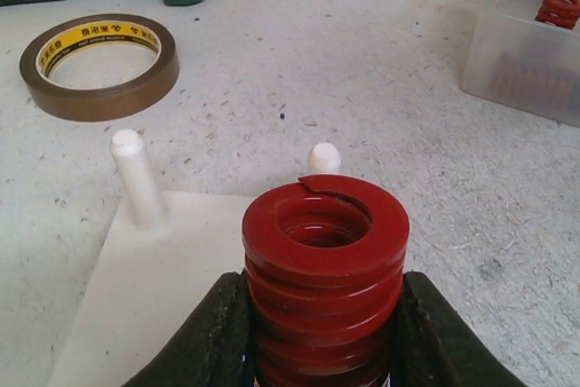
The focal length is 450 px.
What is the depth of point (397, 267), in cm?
8.1
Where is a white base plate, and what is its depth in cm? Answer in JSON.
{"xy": [156, 273], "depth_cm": 20.6}
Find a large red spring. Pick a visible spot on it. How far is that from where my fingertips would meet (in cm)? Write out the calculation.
Where the fingertips would meet: at (328, 298), depth ≈ 9.5 cm
Large red spring: at (324, 236), depth ≈ 9.9 cm
Forward = object depth − fingertip depth = 9.9 − 9.5 = 0.4 cm
Right of the fingertips ≈ -0.1 cm
Down from the fingertips ≈ -1.3 cm
Straight-line distance = √(forward² + right² + down²) = √(0.4² + (-0.1)² + (-1.3)²) = 1.4 cm
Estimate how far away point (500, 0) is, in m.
0.41
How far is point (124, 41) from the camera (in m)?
0.34
